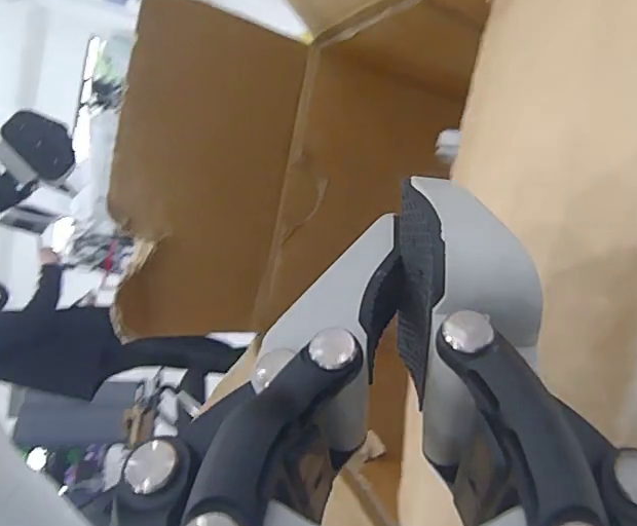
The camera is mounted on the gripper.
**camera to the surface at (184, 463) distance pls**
About 7.4 cm

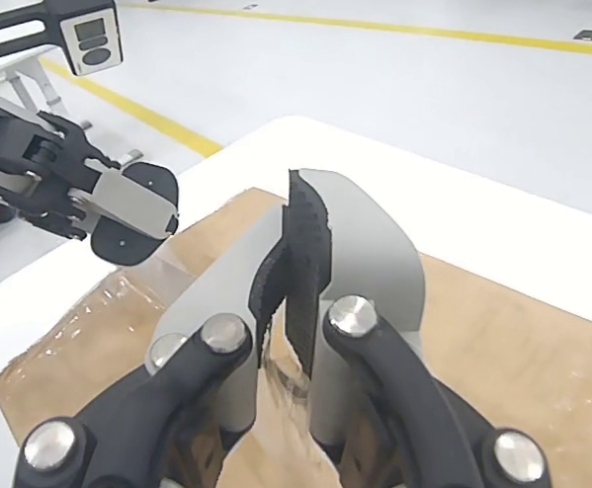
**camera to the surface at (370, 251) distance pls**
About 9.9 cm

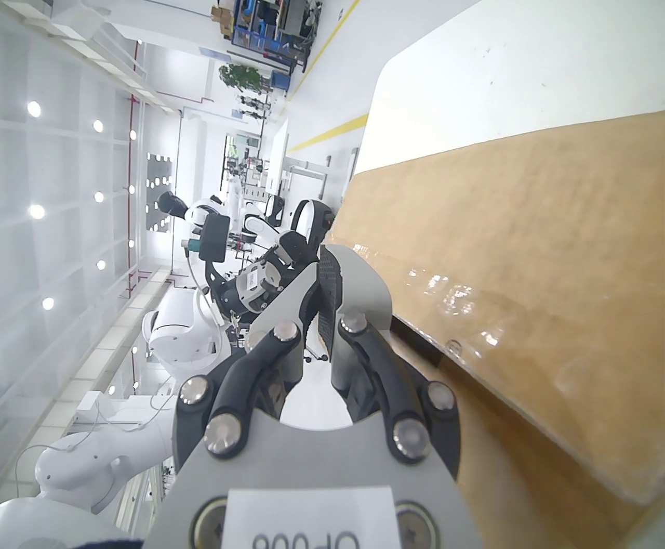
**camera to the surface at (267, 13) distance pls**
About 398.5 cm

